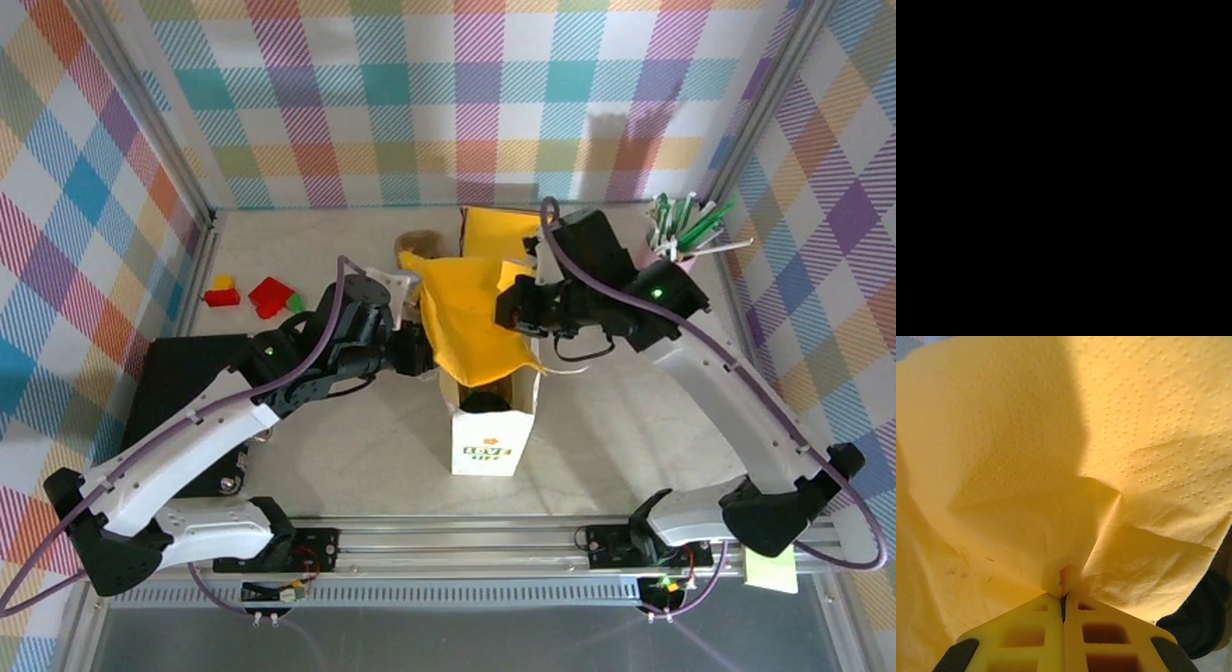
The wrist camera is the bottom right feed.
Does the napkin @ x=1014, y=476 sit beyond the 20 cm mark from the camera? Nope.
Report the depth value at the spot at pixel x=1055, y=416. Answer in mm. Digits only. 76
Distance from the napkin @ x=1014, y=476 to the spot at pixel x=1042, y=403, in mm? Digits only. 25
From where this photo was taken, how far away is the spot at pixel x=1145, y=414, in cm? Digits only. 7
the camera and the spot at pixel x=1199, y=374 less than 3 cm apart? Nope.
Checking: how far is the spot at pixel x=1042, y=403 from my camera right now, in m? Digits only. 0.07
